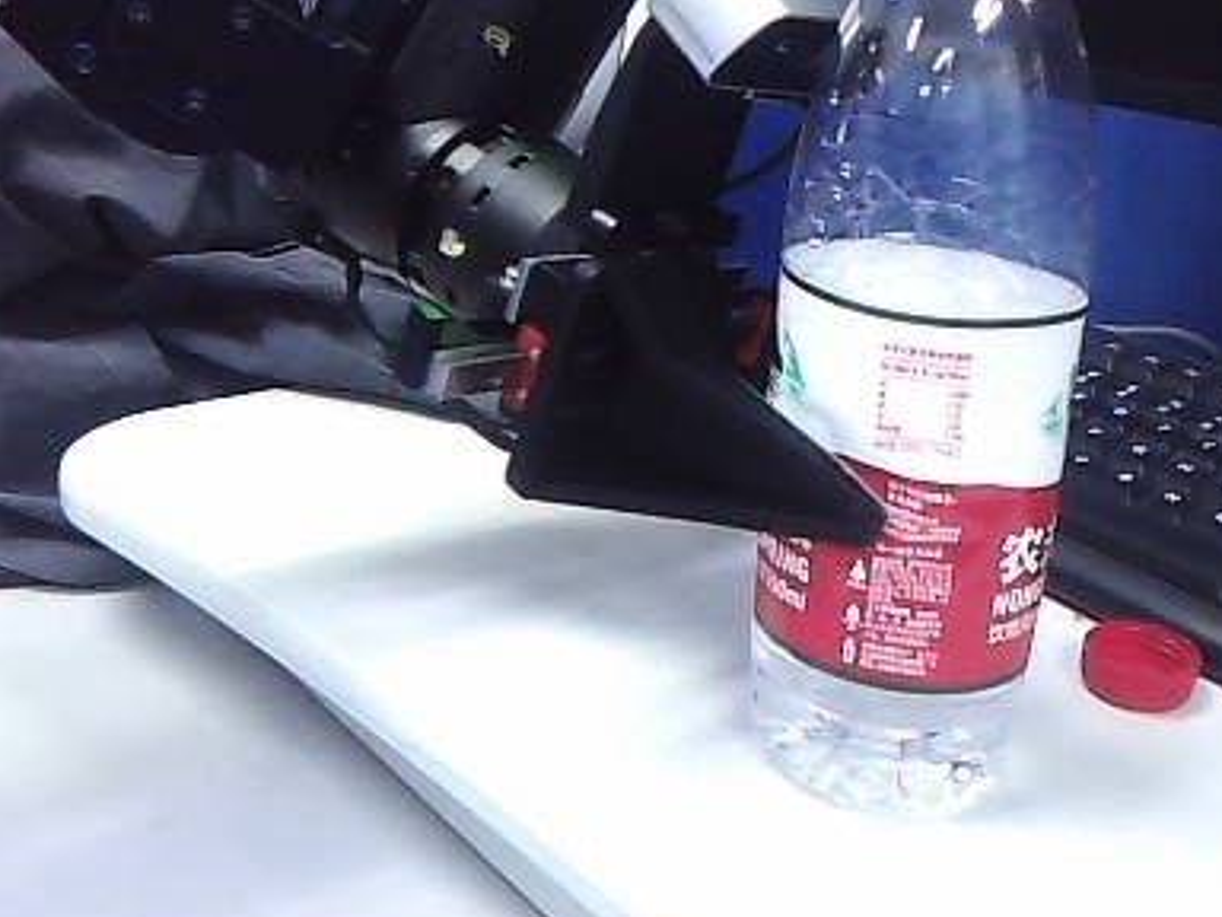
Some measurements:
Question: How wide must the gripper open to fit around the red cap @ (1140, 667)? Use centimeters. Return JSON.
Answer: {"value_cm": 3.2}

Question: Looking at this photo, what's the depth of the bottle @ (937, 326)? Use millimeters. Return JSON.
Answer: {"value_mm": 298}

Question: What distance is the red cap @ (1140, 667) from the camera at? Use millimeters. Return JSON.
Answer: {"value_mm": 404}

